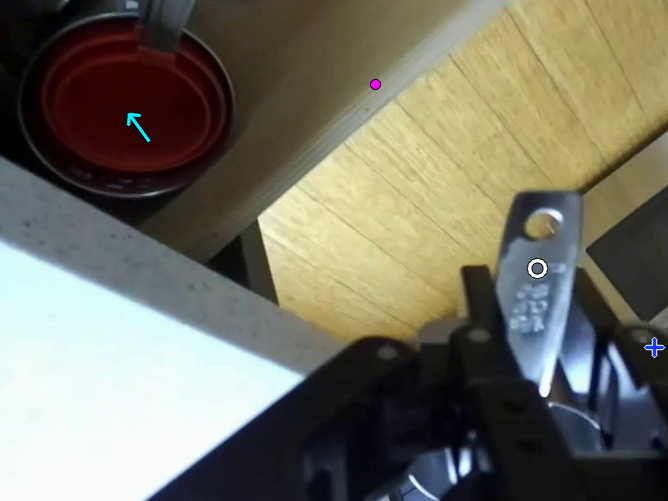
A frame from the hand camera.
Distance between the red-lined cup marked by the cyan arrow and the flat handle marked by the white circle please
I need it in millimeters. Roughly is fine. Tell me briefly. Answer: About 185 millimeters apart.
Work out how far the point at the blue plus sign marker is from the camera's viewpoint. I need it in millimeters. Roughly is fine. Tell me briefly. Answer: 116 millimeters from the camera.
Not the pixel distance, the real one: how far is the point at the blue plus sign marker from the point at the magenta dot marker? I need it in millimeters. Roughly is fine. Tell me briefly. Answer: Roughly 162 millimeters.
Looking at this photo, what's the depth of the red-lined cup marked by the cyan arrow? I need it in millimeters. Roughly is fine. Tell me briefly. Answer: About 265 millimeters.
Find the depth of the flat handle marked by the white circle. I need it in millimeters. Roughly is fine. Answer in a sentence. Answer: It's roughly 149 millimeters from the lens.
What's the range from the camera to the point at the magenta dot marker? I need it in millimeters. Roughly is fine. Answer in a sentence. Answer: It's roughly 248 millimeters from the lens.
